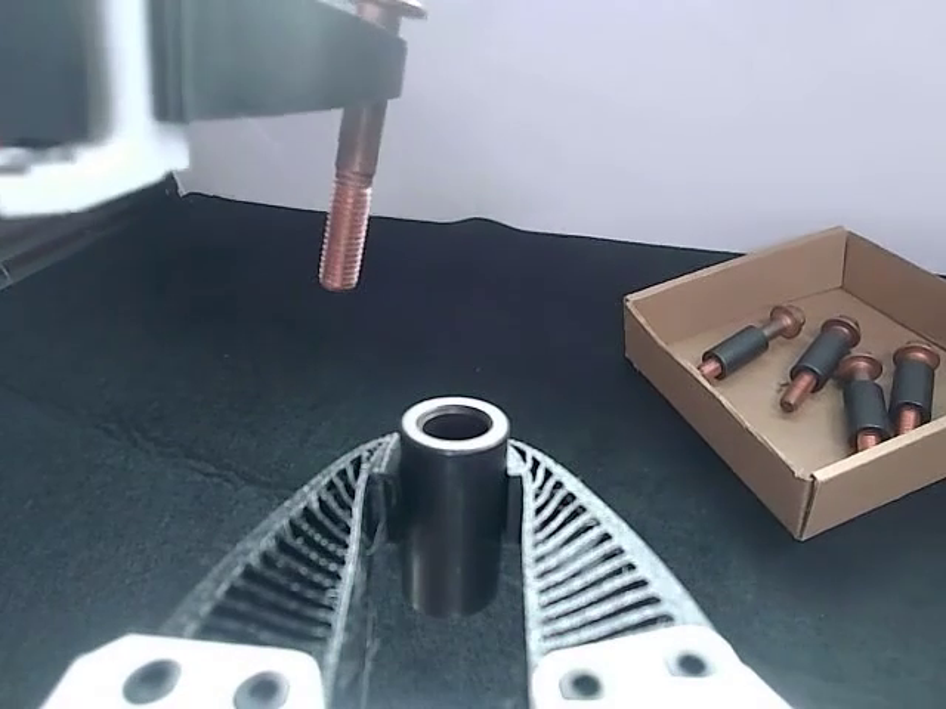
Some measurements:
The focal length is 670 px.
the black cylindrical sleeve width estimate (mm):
21
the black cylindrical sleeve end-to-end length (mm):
43
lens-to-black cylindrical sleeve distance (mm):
120
